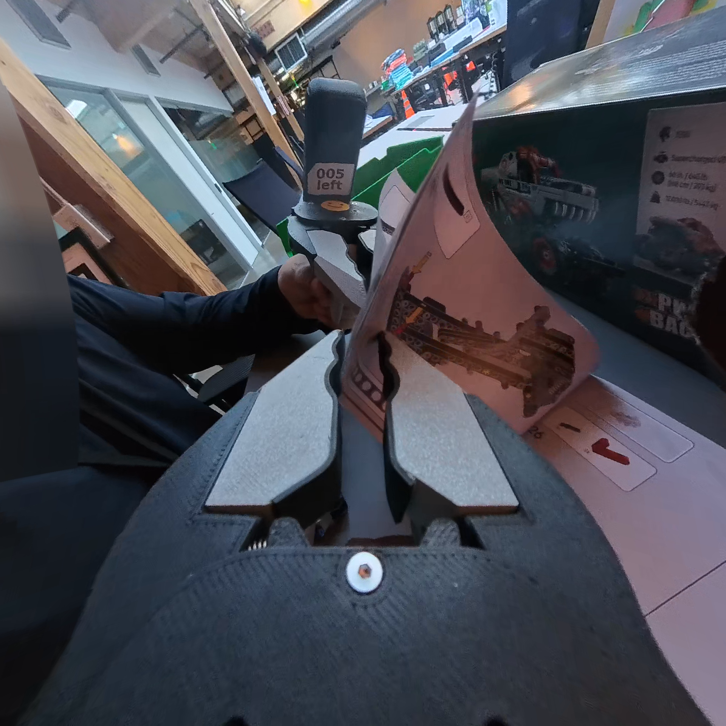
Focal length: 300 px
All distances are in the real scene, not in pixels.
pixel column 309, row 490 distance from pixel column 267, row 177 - 177.8 centimeters.
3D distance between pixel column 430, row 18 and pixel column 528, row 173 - 711.1 centimeters.
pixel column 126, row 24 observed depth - 367.9 centimeters.
